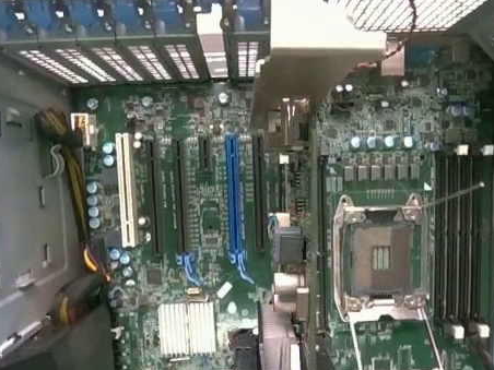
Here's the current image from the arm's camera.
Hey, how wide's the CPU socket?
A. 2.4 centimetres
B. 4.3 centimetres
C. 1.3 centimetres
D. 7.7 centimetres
D
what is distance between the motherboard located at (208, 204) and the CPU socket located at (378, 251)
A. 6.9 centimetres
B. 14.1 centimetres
B
